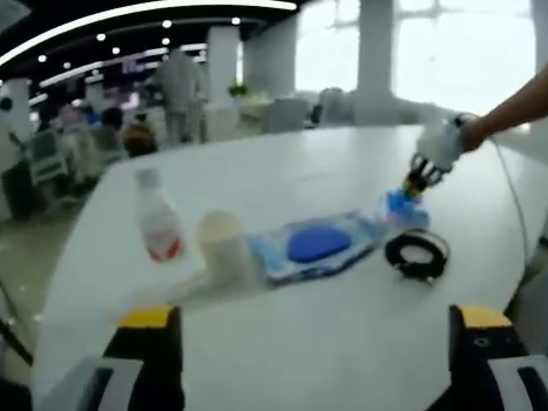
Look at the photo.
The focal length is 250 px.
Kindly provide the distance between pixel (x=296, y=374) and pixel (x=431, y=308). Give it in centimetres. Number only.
19.3
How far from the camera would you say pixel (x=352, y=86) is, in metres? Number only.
3.232
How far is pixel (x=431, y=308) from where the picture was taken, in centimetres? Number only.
25.8
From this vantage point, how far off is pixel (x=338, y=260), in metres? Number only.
0.360
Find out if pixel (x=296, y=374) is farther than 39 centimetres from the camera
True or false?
False.
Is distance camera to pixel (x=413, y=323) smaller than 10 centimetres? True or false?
False.
